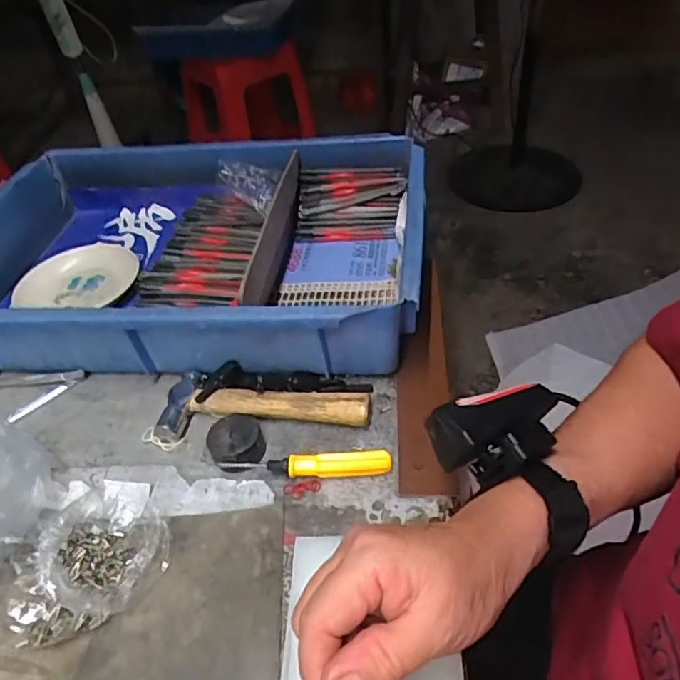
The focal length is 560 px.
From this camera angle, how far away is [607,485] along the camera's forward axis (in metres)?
0.290

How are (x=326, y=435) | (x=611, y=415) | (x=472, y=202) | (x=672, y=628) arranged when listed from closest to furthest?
(x=672, y=628) < (x=611, y=415) < (x=326, y=435) < (x=472, y=202)

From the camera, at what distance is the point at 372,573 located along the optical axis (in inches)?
9.09

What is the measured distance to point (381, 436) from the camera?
0.406 m

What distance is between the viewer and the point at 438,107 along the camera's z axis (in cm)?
261.7

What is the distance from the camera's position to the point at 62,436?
441 millimetres

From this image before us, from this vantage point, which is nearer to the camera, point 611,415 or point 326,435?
point 611,415

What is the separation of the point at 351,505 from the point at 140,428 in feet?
0.598

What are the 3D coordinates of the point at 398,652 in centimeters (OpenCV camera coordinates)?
(2.3, 12.4, 22.1)

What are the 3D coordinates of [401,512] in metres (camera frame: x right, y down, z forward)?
(0.040, 0.111, 0.359)

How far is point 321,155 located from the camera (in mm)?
610

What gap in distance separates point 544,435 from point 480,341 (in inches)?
43.15

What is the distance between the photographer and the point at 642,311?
0.976 metres

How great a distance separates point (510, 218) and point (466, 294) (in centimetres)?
39.6

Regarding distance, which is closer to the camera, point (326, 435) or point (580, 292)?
point (326, 435)

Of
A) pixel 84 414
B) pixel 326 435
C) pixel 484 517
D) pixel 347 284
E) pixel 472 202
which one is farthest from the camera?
pixel 472 202

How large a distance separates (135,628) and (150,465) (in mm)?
115

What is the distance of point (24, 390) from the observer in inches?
18.93

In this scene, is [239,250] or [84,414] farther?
[239,250]

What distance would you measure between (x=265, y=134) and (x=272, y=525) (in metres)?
2.037

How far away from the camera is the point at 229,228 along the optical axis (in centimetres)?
58.4

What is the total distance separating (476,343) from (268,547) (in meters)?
1.087

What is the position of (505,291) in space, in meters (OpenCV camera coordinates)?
(0.459, -0.136, 1.555)
